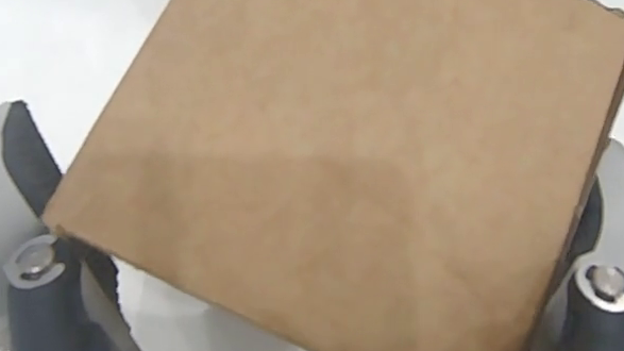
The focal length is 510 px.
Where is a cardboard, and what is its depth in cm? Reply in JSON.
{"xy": [352, 138], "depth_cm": 9.5}
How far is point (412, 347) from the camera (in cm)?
8.6
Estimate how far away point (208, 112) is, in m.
0.093
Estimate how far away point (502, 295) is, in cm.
8.9
